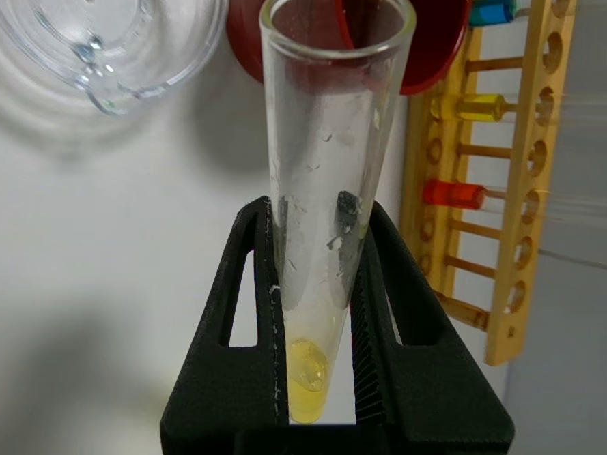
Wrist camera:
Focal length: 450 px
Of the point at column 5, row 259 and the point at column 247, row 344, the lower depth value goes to the point at column 5, row 259.
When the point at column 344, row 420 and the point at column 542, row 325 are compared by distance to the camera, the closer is the point at column 344, row 420.
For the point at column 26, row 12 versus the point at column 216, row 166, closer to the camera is the point at column 26, row 12.
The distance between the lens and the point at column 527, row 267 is 12 inches.
